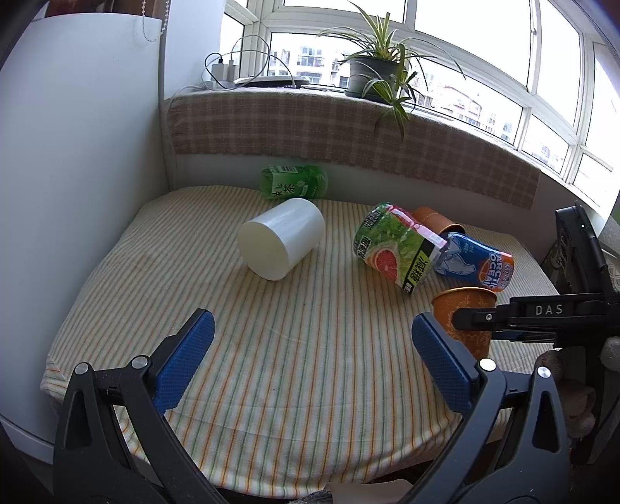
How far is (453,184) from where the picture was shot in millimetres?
448

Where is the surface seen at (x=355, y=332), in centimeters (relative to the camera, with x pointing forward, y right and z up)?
(22.8, 4.5, -8.9)

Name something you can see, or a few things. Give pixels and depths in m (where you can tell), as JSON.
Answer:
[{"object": "plaid sill", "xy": [349, 136], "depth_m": 0.413}, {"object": "green-and-red bottle", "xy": [399, 248], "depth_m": 0.248}, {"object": "blue-and-orange bottle", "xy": [477, 264], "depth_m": 0.268}, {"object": "white cabinet", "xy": [78, 194]}, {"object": "white cup", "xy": [281, 239], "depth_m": 0.234}, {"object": "green bottle", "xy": [293, 186], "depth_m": 0.403}]

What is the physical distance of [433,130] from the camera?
0.384 metres

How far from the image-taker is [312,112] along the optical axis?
387 mm

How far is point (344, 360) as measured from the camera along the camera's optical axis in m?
0.202

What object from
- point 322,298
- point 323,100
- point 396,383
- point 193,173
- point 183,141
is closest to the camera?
point 396,383

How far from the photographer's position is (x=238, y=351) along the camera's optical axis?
198 millimetres

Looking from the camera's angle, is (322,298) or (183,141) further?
(183,141)

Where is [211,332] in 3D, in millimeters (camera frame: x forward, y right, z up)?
(99, -47, -41)

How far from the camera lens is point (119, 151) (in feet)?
0.968

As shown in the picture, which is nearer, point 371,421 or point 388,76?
point 371,421

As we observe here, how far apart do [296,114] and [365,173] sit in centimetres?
17.9

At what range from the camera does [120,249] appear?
0.266 metres

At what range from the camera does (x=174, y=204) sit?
0.379 metres

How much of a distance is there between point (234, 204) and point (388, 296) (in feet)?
0.958

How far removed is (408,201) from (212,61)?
0.611 metres

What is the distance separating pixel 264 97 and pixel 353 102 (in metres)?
0.164
